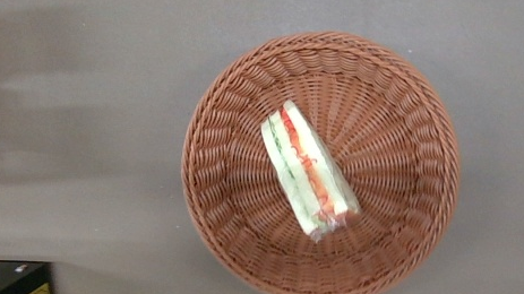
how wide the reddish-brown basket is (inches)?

It's about 11.4 in across.

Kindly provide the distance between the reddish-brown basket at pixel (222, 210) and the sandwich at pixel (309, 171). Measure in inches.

Roughly 5.5 in in a straight line.

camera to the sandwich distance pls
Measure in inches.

It's roughly 16.5 in from the lens.

